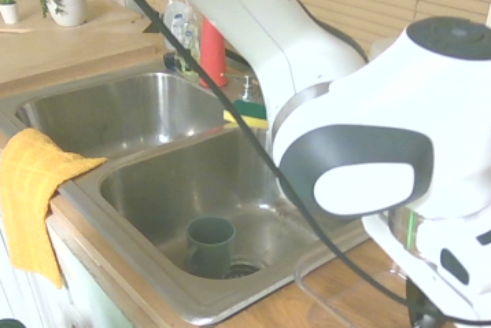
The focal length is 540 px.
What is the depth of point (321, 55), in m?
0.418
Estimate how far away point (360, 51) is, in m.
0.458
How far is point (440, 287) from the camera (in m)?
0.475
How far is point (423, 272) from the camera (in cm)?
49.5
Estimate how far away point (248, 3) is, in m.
0.402
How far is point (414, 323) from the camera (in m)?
0.572
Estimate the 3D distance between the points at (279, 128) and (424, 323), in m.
0.282
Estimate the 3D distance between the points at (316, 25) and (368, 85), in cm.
10.9
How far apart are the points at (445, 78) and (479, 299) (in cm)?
17.4
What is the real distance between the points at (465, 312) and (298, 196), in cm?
18.6
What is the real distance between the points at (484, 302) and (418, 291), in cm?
12.4
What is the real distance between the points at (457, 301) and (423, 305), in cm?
8.0
